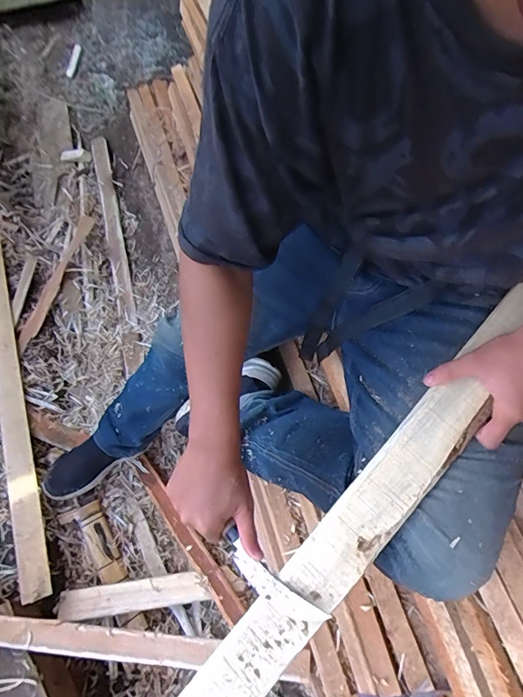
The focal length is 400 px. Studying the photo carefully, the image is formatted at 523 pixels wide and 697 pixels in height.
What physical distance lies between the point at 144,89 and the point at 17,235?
59.0 centimetres

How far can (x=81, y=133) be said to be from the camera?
142.2 cm

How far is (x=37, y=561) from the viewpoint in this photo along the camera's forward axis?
32.52 inches

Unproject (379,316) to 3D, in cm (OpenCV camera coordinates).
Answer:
(13.8, -3.8, 46.5)

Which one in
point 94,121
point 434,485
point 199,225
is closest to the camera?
point 199,225

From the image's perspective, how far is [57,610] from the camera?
85.1 centimetres

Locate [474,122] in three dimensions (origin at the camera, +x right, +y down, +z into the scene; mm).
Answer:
(119, -126, 223)

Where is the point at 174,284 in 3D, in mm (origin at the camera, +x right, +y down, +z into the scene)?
(-254, -187, 1159)

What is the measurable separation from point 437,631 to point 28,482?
2.773 ft

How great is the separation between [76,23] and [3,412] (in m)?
1.51

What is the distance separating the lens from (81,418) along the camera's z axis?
1.03 m

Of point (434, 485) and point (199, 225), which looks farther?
point (434, 485)

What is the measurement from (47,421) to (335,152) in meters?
0.98

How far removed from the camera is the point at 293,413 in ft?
2.06

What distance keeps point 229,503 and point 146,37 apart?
1.66 meters

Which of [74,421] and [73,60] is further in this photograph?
[73,60]

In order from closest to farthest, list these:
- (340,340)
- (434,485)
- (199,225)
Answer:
1. (199,225)
2. (434,485)
3. (340,340)

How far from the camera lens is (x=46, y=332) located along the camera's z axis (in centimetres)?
109.0

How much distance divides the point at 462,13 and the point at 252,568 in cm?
45.6

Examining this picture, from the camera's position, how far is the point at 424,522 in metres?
0.40

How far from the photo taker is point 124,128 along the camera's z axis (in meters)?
1.35

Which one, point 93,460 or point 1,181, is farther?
point 1,181

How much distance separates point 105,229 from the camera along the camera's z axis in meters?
1.27
